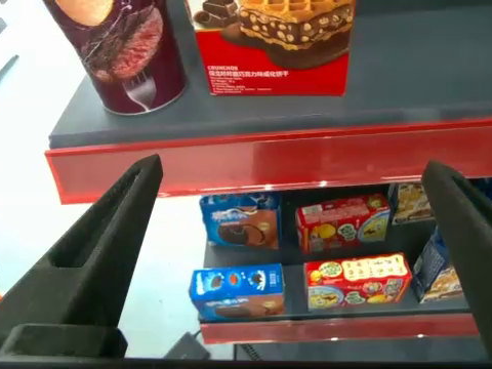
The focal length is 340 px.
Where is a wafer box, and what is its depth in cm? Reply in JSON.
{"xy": [273, 42], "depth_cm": 20.5}
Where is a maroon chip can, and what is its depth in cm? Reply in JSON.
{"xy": [118, 30], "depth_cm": 19.2}
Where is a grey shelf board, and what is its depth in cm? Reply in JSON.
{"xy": [455, 59], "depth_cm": 24.6}
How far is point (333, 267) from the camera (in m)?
0.494
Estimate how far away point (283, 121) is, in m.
0.221
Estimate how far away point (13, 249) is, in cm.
132.4
